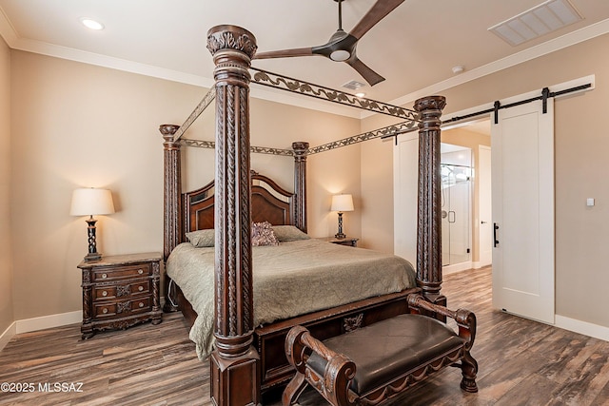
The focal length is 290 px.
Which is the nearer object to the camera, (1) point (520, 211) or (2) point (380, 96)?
(1) point (520, 211)

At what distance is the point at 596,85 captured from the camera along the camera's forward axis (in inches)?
117

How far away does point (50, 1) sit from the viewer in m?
2.52

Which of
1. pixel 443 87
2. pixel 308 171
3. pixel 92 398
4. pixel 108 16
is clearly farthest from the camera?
pixel 308 171

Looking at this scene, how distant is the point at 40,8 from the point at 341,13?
2670 millimetres

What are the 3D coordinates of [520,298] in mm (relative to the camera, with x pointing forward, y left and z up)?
(3512, -2577, -1138)

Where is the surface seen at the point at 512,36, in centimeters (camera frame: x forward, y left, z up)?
(309, -219, 175)

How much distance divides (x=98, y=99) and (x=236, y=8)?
2.08 metres

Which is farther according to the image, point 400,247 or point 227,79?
point 400,247

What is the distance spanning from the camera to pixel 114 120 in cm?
356

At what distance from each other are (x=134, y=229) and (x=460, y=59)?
4552mm

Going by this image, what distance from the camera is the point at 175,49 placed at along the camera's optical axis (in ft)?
11.0

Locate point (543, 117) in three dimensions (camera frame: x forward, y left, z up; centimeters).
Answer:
(330, -269, 96)

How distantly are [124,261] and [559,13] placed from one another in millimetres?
4891

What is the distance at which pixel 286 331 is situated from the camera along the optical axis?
202 cm

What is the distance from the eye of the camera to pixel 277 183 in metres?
4.71

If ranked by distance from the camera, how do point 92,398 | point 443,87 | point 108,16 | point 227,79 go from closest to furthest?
point 227,79 → point 92,398 → point 108,16 → point 443,87

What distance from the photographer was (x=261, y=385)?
1905 mm

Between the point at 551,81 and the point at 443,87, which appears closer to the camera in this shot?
the point at 551,81

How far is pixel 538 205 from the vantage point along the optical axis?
3363 mm

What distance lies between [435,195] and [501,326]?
184 cm

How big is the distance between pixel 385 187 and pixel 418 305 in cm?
313

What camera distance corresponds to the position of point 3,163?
289cm
